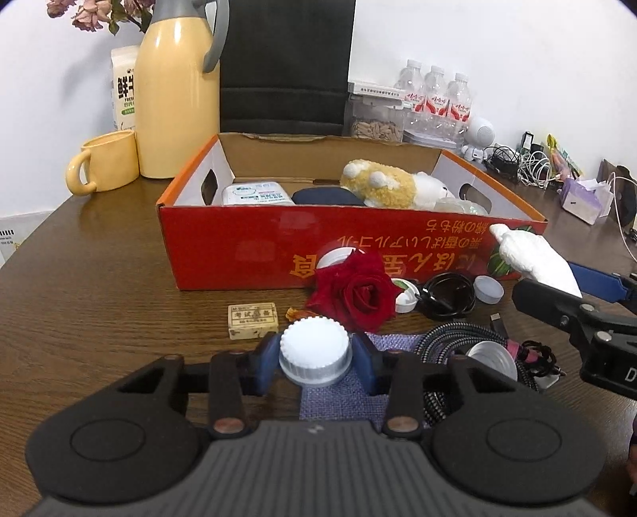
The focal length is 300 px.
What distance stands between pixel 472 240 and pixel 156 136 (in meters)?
0.424

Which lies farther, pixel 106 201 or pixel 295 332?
pixel 106 201

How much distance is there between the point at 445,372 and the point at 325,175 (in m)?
0.356

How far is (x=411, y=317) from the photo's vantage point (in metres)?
0.211

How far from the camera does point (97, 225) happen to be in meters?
0.287

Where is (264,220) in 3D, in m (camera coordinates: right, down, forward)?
(-0.033, -0.028, 0.182)

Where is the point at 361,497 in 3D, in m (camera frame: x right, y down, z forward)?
(0.008, 0.040, 0.039)

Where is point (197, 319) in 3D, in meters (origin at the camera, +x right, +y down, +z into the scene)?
(-0.083, 0.037, 0.192)

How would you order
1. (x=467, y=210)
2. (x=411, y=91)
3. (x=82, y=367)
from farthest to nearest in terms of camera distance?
(x=411, y=91) > (x=467, y=210) > (x=82, y=367)

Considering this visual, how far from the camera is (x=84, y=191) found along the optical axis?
332 millimetres

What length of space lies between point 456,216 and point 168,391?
20.7cm

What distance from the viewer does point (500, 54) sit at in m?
0.517

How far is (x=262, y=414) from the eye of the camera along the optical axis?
0.467 ft

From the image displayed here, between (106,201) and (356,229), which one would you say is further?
(106,201)

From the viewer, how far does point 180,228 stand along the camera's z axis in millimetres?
177

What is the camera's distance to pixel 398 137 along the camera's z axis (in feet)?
1.733

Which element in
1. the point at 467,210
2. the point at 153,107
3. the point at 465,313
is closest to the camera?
the point at 465,313

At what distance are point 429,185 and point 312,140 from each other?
165mm

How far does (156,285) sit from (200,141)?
0.275m

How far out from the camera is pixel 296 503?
0.125 ft

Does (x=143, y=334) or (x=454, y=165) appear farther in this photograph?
(x=454, y=165)

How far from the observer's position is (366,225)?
19.5 cm

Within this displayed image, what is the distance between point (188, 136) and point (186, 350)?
336 millimetres
